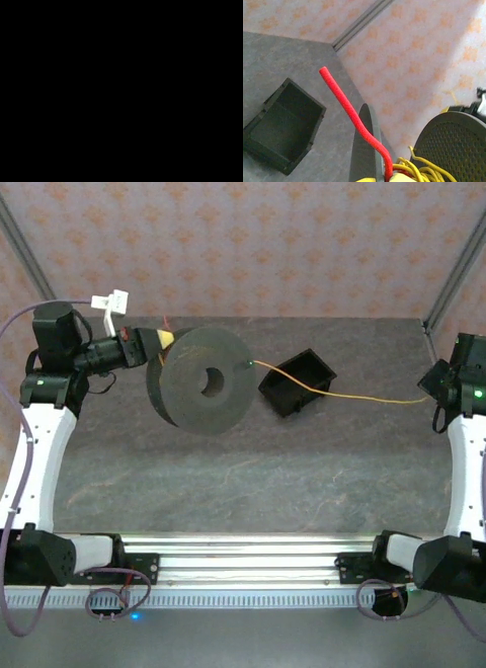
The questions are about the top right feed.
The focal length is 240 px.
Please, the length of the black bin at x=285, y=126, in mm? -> 182
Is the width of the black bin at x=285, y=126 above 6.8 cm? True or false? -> true
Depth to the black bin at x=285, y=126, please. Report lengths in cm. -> 55.7
